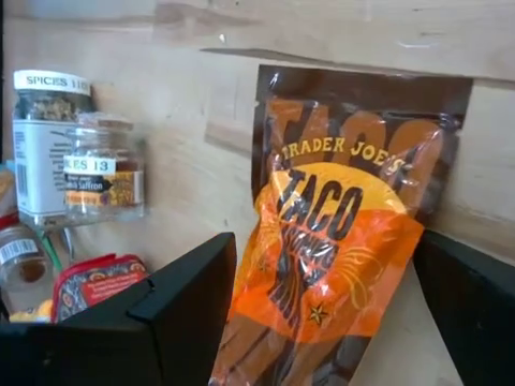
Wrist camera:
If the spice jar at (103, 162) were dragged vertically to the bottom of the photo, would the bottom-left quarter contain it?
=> yes
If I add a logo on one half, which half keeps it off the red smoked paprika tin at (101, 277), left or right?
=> right
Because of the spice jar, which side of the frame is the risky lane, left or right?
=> left
